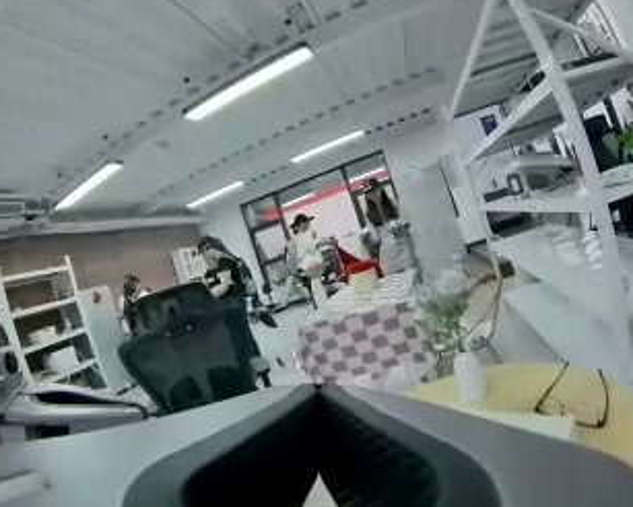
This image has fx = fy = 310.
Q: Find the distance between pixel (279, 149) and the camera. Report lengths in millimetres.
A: around 4503 mm
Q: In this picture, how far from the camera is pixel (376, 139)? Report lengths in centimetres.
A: around 455.3 cm
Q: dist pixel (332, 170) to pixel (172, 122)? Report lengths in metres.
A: around 2.391 m
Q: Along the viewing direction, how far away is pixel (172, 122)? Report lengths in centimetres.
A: around 282.8 cm
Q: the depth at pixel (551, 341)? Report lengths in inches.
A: around 64.5 in
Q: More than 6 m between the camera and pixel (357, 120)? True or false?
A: false
